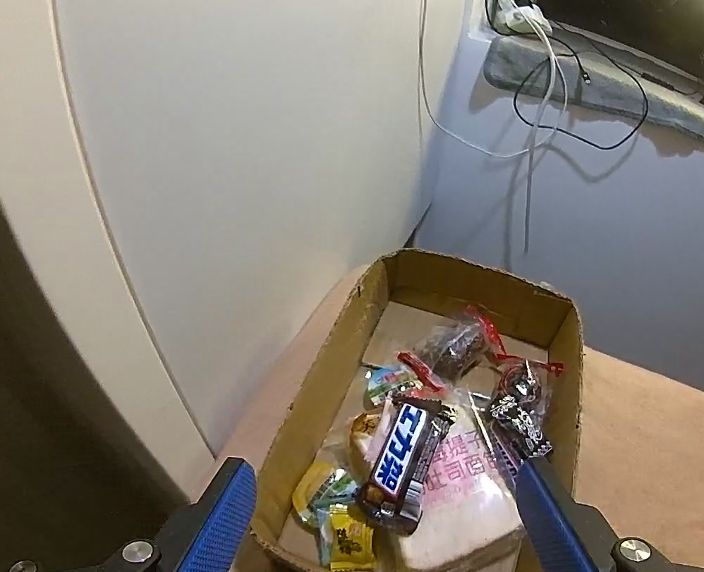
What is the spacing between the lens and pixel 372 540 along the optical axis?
21.8 centimetres

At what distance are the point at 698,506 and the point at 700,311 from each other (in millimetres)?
577

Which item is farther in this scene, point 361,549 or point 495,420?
point 495,420

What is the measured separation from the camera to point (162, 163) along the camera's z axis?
0.578ft

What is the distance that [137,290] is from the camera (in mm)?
183

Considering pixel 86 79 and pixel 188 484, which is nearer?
pixel 86 79

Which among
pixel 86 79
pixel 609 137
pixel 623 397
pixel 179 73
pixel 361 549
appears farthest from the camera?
pixel 609 137

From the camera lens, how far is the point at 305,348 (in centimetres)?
36.6

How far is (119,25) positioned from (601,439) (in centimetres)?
39.7

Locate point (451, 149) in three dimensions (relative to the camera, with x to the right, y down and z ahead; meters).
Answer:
(0.169, -0.242, 0.718)

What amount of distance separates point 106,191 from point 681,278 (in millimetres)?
846

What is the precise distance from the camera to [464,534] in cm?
20.5

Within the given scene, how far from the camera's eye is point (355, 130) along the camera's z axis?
369 millimetres

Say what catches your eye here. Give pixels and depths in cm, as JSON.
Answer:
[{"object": "white curved wall panel", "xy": [218, 127], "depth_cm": 20.4}, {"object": "shallow cardboard box", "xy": [310, 402], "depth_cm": 26.4}, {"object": "wrapped bread slice", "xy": [465, 515], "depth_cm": 21.3}, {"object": "black patterned packet", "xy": [518, 420], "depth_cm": 25.8}, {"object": "small yellow packet", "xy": [352, 539], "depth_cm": 21.2}]

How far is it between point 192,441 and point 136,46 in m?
0.22

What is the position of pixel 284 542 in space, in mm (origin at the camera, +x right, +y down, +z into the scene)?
(-45, 156, 231)

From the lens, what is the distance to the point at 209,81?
0.18 meters

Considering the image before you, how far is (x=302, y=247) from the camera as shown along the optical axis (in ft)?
1.14
